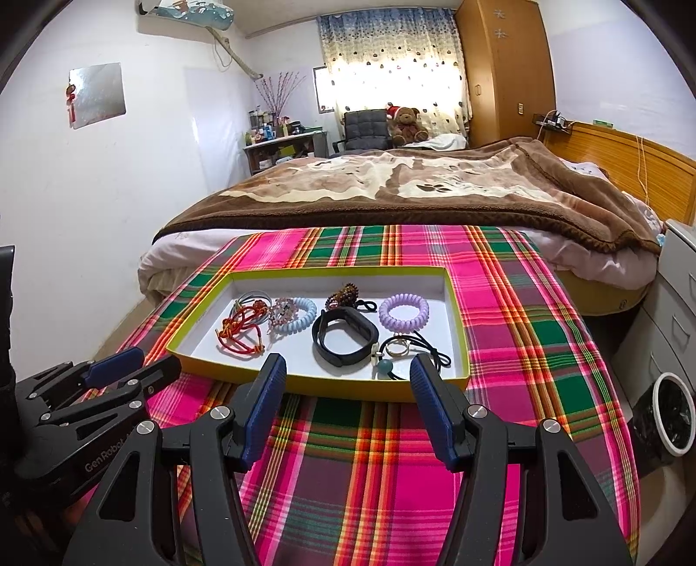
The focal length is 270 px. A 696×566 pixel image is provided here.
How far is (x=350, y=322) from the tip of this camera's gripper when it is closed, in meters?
0.133

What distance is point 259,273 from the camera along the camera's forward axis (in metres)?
0.332

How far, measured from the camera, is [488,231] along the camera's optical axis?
15.94 inches

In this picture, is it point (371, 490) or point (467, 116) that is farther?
point (467, 116)

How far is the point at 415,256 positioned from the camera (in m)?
0.374

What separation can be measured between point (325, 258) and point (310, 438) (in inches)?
10.79

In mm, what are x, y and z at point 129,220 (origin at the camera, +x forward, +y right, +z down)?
(1111, -1228, -405)

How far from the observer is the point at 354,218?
0.599 m

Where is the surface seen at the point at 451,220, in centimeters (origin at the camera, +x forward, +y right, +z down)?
(54.1, 23.1, -15.6)

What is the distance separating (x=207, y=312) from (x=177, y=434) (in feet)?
0.854

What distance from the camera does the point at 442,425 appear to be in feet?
0.230

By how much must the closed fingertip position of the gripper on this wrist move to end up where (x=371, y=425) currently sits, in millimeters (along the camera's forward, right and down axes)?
(53, 18, 62)

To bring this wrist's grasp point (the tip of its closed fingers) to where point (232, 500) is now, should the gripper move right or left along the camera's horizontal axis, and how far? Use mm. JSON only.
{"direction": "left", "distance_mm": 26}

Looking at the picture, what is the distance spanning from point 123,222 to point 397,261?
1.522m

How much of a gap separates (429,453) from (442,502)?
0.126 ft

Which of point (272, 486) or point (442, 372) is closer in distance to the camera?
point (272, 486)

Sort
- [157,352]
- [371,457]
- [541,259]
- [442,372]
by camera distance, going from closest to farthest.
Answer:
[371,457]
[442,372]
[157,352]
[541,259]

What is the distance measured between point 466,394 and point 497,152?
5.866 ft

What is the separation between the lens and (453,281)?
0.315 metres

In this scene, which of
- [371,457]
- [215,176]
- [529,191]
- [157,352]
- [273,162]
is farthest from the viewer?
[273,162]

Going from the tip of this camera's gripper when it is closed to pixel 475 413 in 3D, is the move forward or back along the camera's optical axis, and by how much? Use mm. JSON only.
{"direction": "back", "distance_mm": 60}

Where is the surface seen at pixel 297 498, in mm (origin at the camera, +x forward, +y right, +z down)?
(138, -32, 137)

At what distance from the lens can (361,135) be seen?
2.231 m

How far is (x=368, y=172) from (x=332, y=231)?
81.2 cm

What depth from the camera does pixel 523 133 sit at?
138.0 centimetres

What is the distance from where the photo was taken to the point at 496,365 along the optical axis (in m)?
0.204

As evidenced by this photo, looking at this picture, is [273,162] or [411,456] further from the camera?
[273,162]
